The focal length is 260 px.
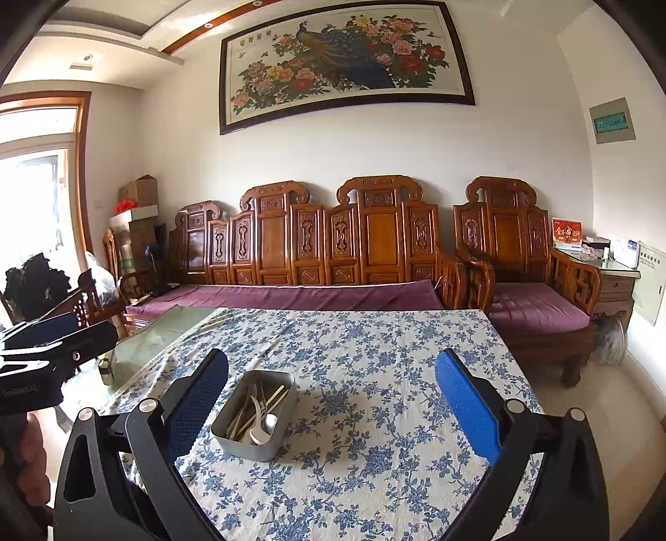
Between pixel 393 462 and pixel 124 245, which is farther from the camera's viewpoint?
pixel 124 245

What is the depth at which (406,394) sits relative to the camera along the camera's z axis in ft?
1.651

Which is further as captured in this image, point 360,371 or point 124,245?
point 124,245

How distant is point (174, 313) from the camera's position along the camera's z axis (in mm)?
1015

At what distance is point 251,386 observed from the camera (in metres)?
0.540

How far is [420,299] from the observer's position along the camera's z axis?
3.984 ft

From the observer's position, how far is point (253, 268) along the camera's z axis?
1.717 m

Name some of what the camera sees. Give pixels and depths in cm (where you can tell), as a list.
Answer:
- metal spoon (269, 423)
- rectangular metal tin (250, 445): 34.4 cm
- small jar (106, 371)

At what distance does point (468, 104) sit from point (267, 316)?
1.694m

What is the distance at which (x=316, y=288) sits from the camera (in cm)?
153.0

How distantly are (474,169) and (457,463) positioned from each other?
61.97 inches

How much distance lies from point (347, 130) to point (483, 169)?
0.900m

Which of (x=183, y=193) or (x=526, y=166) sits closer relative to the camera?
(x=526, y=166)

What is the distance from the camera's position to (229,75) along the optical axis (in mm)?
1412

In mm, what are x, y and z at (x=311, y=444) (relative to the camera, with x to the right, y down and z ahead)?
(-36, 299, 401)

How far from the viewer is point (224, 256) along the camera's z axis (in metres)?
1.776

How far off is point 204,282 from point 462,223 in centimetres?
187.1

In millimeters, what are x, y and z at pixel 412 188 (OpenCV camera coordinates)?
(481, -552, 1407)
